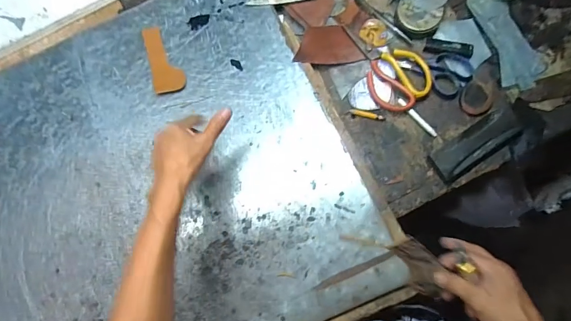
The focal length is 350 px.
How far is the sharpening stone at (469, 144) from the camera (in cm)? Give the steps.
Opposite edges: (435, 171), (517, 116)
Real size across the view ≈ 16.1 cm
Size in pixels = √((517 − 435)² + (171 − 116)²) = 99 px
Depth = focal length × real size ÷ size in pixels = 350 × 16.1 ÷ 99 = 56.9 cm
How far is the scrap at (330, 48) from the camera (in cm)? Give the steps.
Opposite edges: (294, 60), (364, 55)
Real size across the view ≈ 12.2 cm
Size in pixels = √((364 − 294)² + (60 − 55)²) = 70 px
Depth = focal length × real size ÷ size in pixels = 350 × 12.2 ÷ 70 = 61.0 cm
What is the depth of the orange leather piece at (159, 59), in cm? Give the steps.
Opposite edges: (156, 27), (171, 93)
Real size across the view ≈ 11.9 cm
Size in pixels = √((171 − 156)² + (93 − 27)²) = 68 px
Depth = focal length × real size ÷ size in pixels = 350 × 11.9 ÷ 68 = 61.2 cm
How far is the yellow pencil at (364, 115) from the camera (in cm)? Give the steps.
Opposite edges: (348, 111), (384, 117)
Real size across the view ≈ 6.2 cm
Size in pixels = √((384 − 348)² + (117 − 111)²) = 36 px
Depth = focal length × real size ÷ size in pixels = 350 × 6.2 ÷ 36 = 60.3 cm
